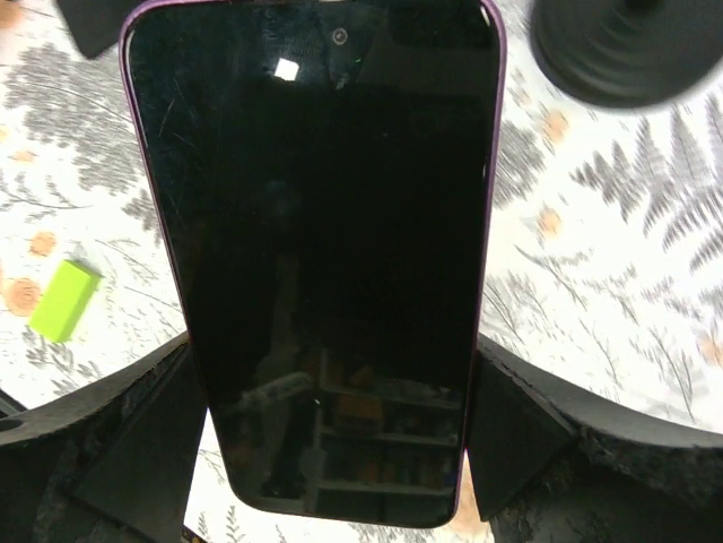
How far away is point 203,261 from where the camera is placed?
10.6 cm

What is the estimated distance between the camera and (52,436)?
66 millimetres

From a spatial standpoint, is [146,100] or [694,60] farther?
[694,60]

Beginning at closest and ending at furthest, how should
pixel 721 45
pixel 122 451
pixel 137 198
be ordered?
pixel 122 451 < pixel 721 45 < pixel 137 198

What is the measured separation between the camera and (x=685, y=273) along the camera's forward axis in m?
0.28

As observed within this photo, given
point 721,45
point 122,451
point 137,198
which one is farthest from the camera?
point 137,198

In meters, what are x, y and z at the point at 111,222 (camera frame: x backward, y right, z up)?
(-0.323, -0.171, 0.033)

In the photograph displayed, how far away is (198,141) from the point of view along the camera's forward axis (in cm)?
9.2

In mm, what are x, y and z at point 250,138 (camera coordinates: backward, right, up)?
(-91, -21, 25)

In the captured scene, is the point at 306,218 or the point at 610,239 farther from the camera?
the point at 610,239

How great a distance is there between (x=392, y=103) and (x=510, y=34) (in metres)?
0.26

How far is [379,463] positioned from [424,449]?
0.044 feet

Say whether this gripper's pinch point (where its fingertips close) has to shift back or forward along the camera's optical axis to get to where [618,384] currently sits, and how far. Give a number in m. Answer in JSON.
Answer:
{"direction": "forward", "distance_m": 0.126}

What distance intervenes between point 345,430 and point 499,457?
4.1 centimetres

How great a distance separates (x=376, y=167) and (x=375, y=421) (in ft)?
0.22

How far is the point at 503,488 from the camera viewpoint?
10.5 centimetres

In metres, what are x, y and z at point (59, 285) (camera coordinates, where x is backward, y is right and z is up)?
(-0.307, -0.198, -0.009)

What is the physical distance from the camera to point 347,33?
0.08 m

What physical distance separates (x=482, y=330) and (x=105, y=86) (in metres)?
0.30

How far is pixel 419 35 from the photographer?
8.1 cm

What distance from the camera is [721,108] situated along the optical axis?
28.6 centimetres

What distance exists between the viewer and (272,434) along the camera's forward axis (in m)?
0.13

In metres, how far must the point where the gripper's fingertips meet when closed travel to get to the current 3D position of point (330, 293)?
0.04

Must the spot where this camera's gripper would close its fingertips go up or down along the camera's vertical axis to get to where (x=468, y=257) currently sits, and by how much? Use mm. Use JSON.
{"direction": "up", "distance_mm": 23}

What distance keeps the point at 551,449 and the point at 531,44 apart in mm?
285

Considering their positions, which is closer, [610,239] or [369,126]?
[369,126]

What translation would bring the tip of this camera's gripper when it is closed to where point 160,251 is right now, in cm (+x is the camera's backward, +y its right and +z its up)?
(-16.7, -12.4, 3.3)
